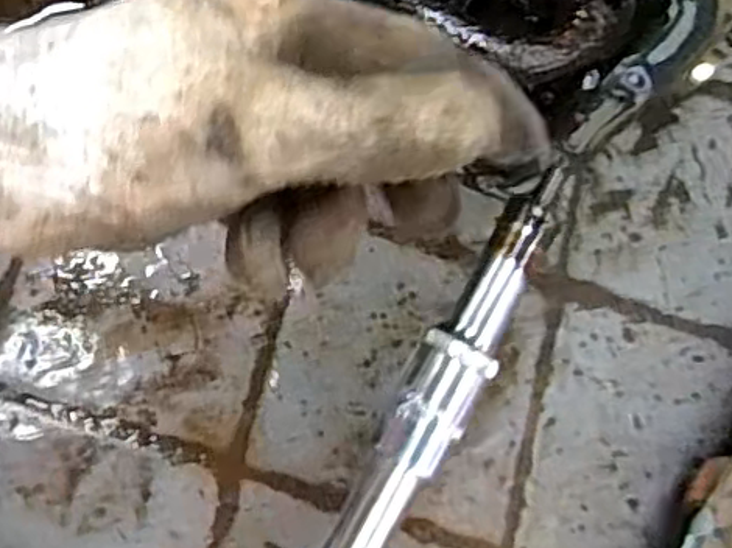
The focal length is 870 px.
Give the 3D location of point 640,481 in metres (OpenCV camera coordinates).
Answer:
(0.148, 0.112, 0.542)

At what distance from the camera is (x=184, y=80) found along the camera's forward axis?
0.212m

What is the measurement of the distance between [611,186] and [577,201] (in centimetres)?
2.4

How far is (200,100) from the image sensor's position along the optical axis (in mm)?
213

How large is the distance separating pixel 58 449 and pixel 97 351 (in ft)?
0.186

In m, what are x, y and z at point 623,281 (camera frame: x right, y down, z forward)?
(0.149, 0.001, 0.558)

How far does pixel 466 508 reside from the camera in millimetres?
519

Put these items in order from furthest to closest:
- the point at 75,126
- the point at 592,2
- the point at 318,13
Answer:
the point at 592,2 > the point at 318,13 > the point at 75,126

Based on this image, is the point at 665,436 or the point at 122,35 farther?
the point at 665,436

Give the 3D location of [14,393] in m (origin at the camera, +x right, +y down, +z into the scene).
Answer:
(-0.198, 0.068, 0.480)

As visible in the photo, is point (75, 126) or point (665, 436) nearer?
point (75, 126)

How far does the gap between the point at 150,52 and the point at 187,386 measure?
31.4cm

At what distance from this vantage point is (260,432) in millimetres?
504

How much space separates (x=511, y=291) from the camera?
0.249m

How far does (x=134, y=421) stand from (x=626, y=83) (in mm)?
313

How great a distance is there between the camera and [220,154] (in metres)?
0.215

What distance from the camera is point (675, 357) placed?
557 mm

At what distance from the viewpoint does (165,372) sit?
0.498 metres

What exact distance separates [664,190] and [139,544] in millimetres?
373

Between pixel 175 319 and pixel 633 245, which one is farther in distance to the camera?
pixel 633 245

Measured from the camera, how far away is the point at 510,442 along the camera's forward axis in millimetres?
530

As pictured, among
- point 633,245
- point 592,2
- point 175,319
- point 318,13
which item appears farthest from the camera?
point 633,245

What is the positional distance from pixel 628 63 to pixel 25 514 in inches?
14.71
